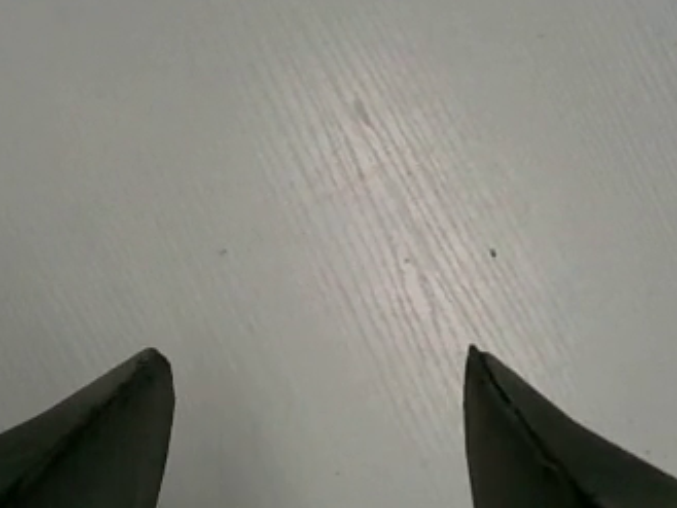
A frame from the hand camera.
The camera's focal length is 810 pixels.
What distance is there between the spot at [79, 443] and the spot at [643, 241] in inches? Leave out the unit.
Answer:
11.1
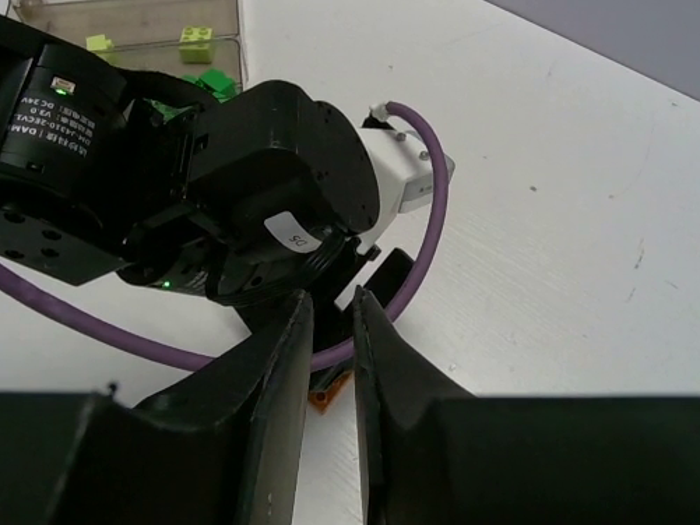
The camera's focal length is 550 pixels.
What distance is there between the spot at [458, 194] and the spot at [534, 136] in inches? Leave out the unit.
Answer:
4.4
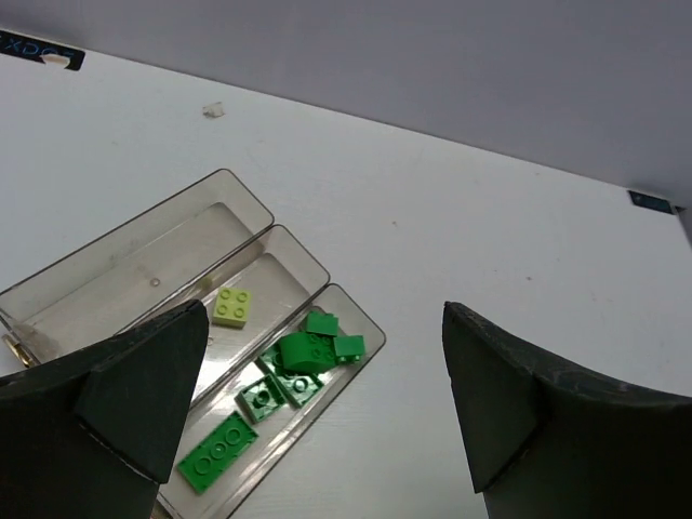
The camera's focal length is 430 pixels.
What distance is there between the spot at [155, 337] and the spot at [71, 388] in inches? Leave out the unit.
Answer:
1.3
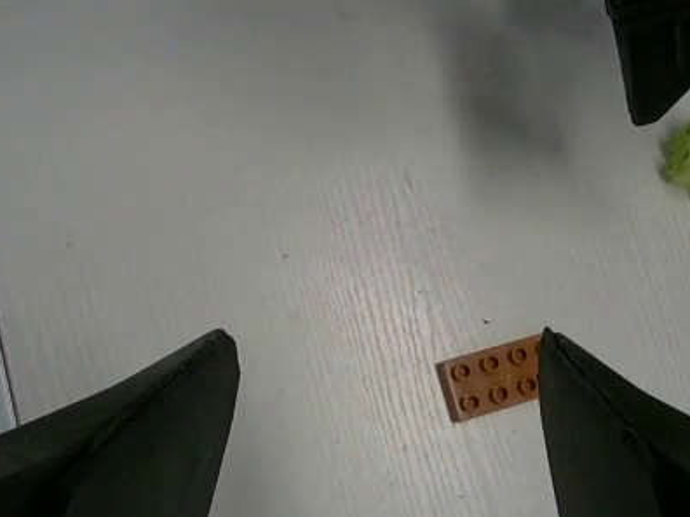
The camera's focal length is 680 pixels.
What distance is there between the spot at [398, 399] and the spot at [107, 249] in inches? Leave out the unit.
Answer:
6.3
